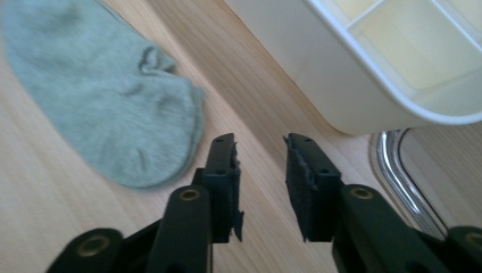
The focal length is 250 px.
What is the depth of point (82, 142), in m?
0.157
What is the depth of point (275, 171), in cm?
15.8
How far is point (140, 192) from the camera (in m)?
0.157
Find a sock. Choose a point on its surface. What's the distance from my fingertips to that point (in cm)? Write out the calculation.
Where the fingertips would meet: at (260, 150), depth ≈ 11.2 cm
Sock: at (121, 107), depth ≈ 16.1 cm
Ahead = object depth - fingertip depth = 16.1 - 11.2 = 4.9 cm
Right of the fingertips ≈ -8.7 cm
Down from the fingertips ≈ -2.5 cm
Straight-line distance = √(ahead² + right² + down²) = √(4.9² + (-8.7)² + (-2.5)²) = 10.3 cm
